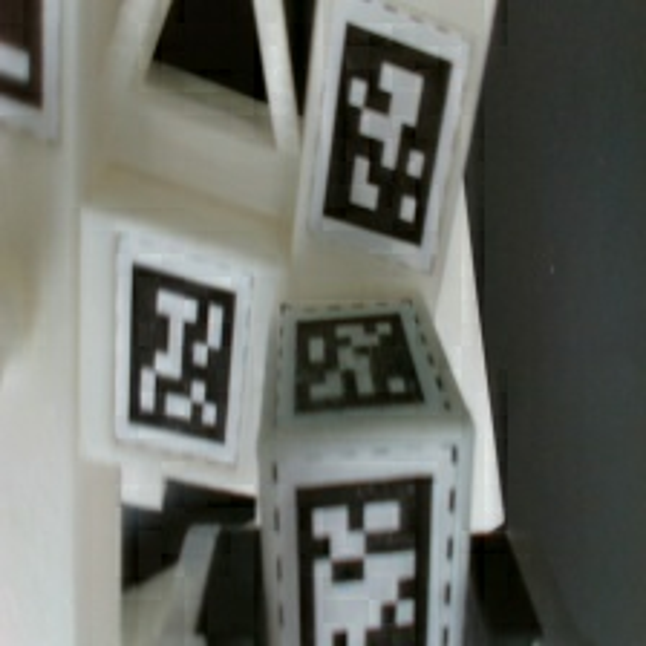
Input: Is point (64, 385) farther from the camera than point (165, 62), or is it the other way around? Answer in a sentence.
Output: It would be point (165, 62).
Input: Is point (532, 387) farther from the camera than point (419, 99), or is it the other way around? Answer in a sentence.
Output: It would be point (532, 387).
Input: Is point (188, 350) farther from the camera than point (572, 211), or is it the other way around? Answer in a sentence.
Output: It would be point (572, 211).
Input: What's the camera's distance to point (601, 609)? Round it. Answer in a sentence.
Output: The depth is 25 centimetres.
